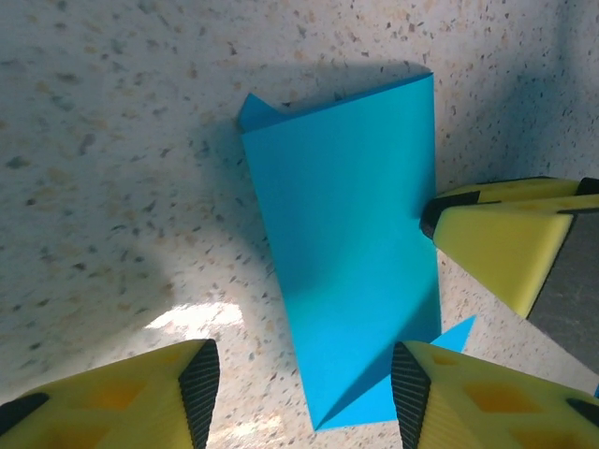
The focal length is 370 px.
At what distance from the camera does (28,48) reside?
7.2 cm

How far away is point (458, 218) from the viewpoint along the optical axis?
13.0 cm

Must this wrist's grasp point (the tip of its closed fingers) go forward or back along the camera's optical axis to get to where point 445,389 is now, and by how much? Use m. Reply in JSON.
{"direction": "back", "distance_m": 0.028}

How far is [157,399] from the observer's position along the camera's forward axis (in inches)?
2.45

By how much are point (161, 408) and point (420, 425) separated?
0.050m

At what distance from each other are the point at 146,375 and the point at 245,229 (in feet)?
0.168

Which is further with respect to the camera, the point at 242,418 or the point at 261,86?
the point at 242,418

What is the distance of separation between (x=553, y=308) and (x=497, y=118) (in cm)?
10.0

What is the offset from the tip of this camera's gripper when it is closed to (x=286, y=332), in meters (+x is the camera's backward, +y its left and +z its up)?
(-0.040, 0.006, -0.005)

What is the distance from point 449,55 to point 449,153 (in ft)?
0.132

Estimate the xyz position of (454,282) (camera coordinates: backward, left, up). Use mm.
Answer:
(-193, -83, -31)

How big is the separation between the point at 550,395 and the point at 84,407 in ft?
0.264

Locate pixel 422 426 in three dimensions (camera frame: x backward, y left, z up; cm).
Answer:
(-7.1, -2.4, -4.0)

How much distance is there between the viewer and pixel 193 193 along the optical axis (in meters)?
0.099

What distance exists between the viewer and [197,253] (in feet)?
0.343

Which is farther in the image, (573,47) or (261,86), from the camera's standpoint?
(573,47)

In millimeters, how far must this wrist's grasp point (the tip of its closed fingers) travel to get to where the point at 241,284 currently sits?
34

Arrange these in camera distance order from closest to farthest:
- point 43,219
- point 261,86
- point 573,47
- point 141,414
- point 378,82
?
point 141,414 < point 43,219 < point 261,86 < point 378,82 < point 573,47

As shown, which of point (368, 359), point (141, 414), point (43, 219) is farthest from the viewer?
point (368, 359)

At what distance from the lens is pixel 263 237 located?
11.6cm

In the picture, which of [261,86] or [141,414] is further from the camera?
[261,86]

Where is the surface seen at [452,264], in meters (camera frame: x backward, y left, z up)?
(-0.187, -0.079, -0.021)

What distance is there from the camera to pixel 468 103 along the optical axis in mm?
158

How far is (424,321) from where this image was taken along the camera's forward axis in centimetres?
18.0

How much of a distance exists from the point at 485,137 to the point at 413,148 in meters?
0.059

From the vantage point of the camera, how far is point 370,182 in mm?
130

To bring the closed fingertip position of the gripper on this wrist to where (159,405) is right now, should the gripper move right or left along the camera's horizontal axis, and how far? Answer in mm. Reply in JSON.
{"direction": "left", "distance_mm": 25}
